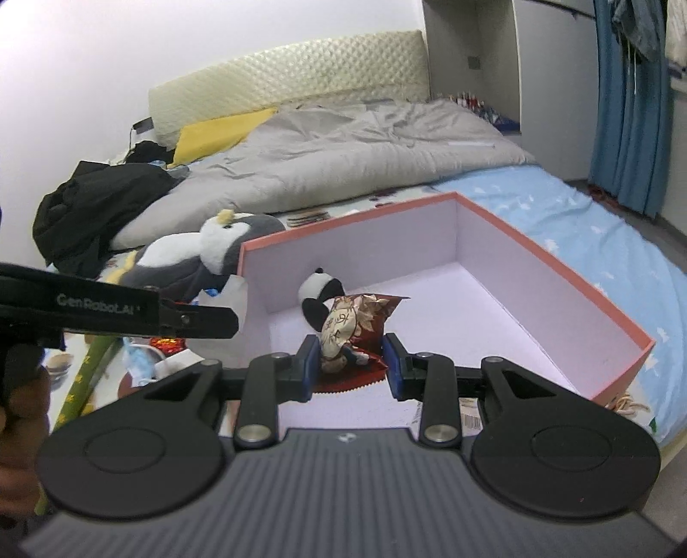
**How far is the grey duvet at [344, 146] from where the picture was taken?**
Roughly 806 mm from the viewpoint.

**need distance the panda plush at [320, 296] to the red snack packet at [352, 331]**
Somewhere around 262 mm.

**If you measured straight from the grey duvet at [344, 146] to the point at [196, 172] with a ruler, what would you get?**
Roughly 576 mm.

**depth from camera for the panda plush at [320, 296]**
It's roughly 397 mm from the lens.

